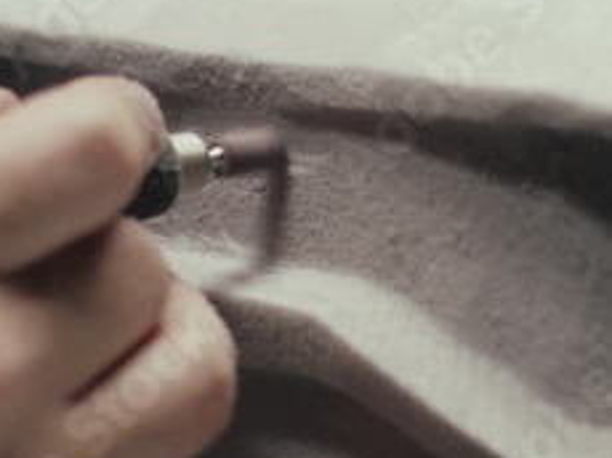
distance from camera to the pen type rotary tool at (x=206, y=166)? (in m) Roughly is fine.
I'd estimate 0.47 m.

